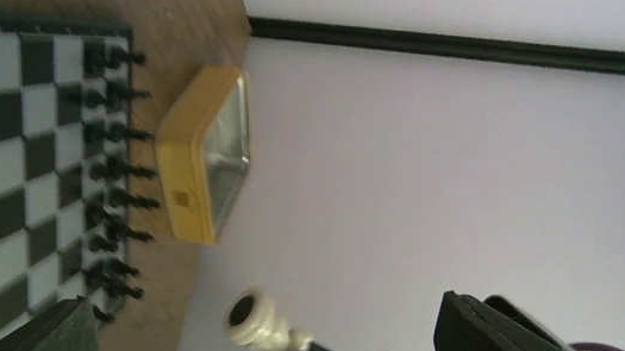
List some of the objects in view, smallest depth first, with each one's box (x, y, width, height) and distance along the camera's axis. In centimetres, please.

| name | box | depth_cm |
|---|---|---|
| black chess piece | [83, 42, 25, 32] | 35.6 |
| black chess piece | [82, 89, 25, 19] | 35.9 |
| black chess piece | [107, 45, 39, 24] | 38.5 |
| black chess piece | [106, 81, 45, 24] | 39.0 |
| black chess piece | [88, 236, 31, 16] | 39.8 |
| black chess piece | [106, 123, 48, 19] | 39.8 |
| black chess piece | [108, 188, 53, 21] | 41.3 |
| black chess piece | [106, 217, 48, 26] | 42.5 |
| black chess piece | [105, 257, 35, 20] | 42.6 |
| black chess piece | [105, 283, 39, 17] | 43.5 |
| yellow box | [155, 67, 95, 178] | 52.0 |

